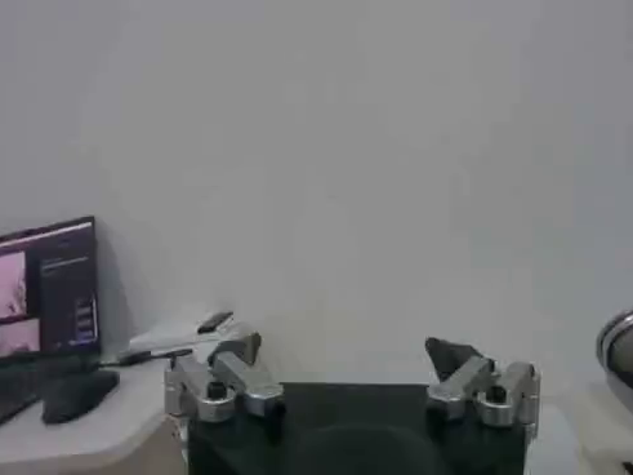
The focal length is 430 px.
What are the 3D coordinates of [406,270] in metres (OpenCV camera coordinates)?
(0.145, 0.053, 0.681)

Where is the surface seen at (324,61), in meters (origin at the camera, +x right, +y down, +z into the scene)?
(0.013, -0.277, 0.673)

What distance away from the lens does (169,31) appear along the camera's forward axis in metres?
0.733

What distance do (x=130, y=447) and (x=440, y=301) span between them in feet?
1.539

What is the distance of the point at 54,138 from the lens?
81.2cm

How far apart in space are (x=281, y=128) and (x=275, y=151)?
0.039 m

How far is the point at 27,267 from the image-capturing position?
820 millimetres

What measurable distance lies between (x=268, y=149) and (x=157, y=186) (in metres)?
0.220

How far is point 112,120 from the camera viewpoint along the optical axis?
0.779 meters

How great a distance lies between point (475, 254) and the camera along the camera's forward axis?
65.1cm

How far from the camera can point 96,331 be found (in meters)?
0.762

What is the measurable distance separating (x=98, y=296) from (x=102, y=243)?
10.0 cm

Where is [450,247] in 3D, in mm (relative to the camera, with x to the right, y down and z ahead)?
(210, 15, 659)

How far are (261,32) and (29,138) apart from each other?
499mm

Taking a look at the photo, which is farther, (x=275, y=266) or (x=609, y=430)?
(x=275, y=266)

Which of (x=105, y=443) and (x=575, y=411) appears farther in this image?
(x=105, y=443)

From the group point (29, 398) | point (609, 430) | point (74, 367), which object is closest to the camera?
point (609, 430)

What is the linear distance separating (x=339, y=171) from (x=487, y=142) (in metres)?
0.228

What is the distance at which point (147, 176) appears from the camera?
774 mm

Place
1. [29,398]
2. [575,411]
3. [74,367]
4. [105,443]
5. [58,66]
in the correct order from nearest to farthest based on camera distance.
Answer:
[575,411] < [105,443] < [29,398] < [74,367] < [58,66]

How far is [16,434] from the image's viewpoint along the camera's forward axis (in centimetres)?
50.9

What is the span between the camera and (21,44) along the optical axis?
80.7cm
